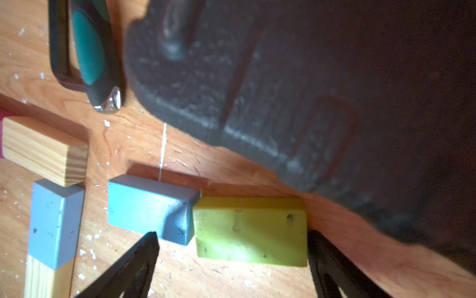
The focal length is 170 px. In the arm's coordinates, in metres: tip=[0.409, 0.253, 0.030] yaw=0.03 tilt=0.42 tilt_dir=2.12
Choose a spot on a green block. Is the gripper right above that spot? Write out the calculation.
Green block: at (249, 232)
Spot straight below the gripper: (234, 240)
Gap right in the picture ≈ 0.008 m
Gap up in the picture ≈ 0.007 m
Picture right, in the arm's axes = (cos(yaw), sin(yaw)) = (cos(0.03), sin(0.03)) = (1.000, 0.030)
Picture up, in the arm's axes = (-sin(yaw), cos(yaw)) = (-0.030, 1.000)
Move = gap right * picture right + gap up * picture up = 0.008 * (1.000, 0.030) + 0.007 * (-0.030, 1.000) = (0.008, 0.007) m
Goal = tip + move = (0.409, 0.253) + (0.008, 0.007) = (0.417, 0.260) m
Distance to move = sqrt(0.008^2 + 0.007^2) = 0.011 m
Lined up (within 0.02 m)? 0.011 < 0.02, so yes
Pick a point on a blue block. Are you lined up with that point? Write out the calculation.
Blue block: at (144, 203)
Spot straight below the gripper: (234, 240)
Gap right in the picture ≈ -0.058 m
Gap up in the picture ≈ 0.016 m
Picture right, in the arm's axes = (cos(yaw), sin(yaw)) = (cos(0.03), sin(0.03)) = (1.000, 0.030)
Picture up, in the arm's axes = (-sin(yaw), cos(yaw)) = (-0.030, 1.000)
Move = gap right * picture right + gap up * picture up = -0.058 * (1.000, 0.030) + 0.016 * (-0.030, 1.000) = (-0.058, 0.014) m
Goal = tip + move = (0.409, 0.253) + (-0.058, 0.014) = (0.351, 0.267) m
Distance to move = sqrt((-0.058)^2 + 0.014^2) = 0.060 m
Lined up (within 0.02 m)? 0.060 >= 0.02, so no
